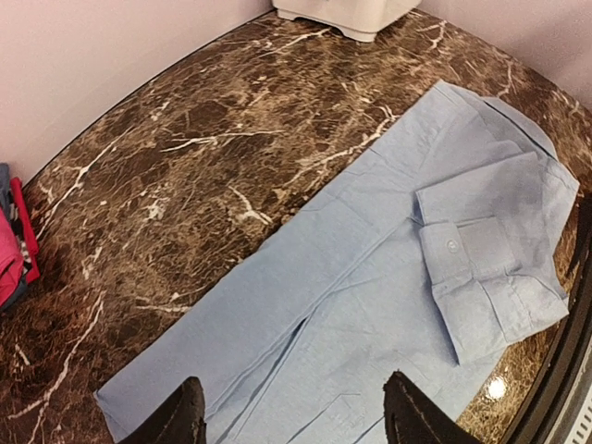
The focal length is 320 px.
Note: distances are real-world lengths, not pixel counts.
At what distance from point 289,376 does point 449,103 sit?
40.9cm

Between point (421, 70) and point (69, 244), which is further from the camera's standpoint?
point (421, 70)

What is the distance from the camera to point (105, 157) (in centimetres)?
40.9

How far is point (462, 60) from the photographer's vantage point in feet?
1.57

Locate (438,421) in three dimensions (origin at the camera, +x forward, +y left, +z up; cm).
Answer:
(6.0, -3.6, -4.8)

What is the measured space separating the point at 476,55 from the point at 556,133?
219mm

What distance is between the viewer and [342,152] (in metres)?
0.38

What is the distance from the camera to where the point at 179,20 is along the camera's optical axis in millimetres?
480

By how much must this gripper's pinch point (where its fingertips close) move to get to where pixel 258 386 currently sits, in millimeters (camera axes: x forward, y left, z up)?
(164, 29, -91)

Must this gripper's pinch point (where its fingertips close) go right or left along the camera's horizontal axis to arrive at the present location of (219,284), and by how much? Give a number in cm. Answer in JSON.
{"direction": "left", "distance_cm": 6.9}

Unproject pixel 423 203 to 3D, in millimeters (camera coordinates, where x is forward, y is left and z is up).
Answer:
(319, -145, 21)

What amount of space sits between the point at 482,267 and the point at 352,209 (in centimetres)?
15.1

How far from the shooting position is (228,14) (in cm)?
54.7

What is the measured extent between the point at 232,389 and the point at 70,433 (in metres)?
0.21

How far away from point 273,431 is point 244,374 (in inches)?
2.32

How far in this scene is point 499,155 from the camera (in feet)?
1.14

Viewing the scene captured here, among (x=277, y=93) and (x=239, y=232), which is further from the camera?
(x=277, y=93)

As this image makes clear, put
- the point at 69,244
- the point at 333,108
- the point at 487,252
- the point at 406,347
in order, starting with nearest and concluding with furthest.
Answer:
the point at 406,347, the point at 487,252, the point at 69,244, the point at 333,108

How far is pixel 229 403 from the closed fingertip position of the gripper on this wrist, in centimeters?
19.7

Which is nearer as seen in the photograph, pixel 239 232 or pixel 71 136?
pixel 239 232

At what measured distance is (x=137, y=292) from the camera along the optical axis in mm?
313

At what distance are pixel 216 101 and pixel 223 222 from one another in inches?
8.17

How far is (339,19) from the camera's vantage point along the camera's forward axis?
0.48 metres

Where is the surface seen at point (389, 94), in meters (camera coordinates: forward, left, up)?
(0.431, -0.152, 0.191)

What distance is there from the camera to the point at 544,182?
0.32 m

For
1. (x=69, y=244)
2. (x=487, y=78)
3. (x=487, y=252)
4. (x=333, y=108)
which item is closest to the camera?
(x=487, y=252)

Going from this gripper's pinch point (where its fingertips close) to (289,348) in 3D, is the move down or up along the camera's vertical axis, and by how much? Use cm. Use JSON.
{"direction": "down", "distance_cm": 5.8}
